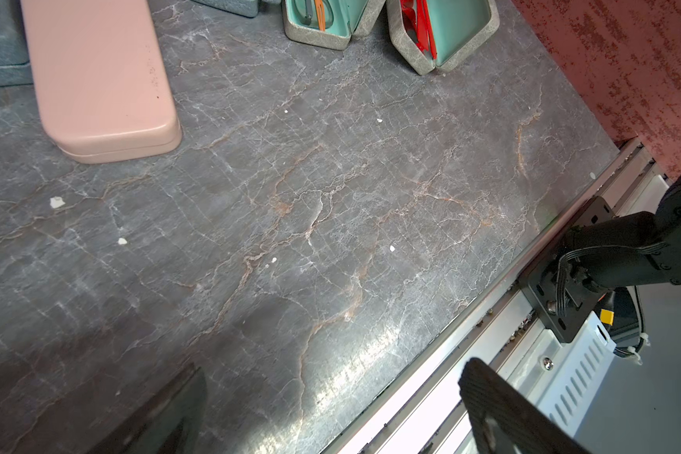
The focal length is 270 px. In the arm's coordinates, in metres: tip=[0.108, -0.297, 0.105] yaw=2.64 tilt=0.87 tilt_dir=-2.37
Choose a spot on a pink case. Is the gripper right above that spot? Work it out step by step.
Pink case: at (106, 106)
Spot straight below the gripper: (288, 350)
Offset right in the picture ≈ -0.125 m
Offset up in the picture ≈ 0.134 m
Picture right, in the arm's axes = (cos(yaw), sin(yaw)) = (cos(2.64), sin(2.64)) = (-0.877, 0.481)
Picture up, in the arm's axes = (-sin(yaw), cos(yaw)) = (-0.481, -0.877)
Move = offset right × picture right + offset up × picture up = -0.125 × (-0.877, 0.481) + 0.134 × (-0.481, -0.877) = (0.045, -0.178) m
Goal = tip + move = (0.108, -0.297) + (0.045, -0.178) = (0.153, -0.475) m
Distance to move = √(0.045² + (-0.178)²) = 0.184 m
Lined up (within 0.02 m)? 0.184 ≥ 0.02, so no
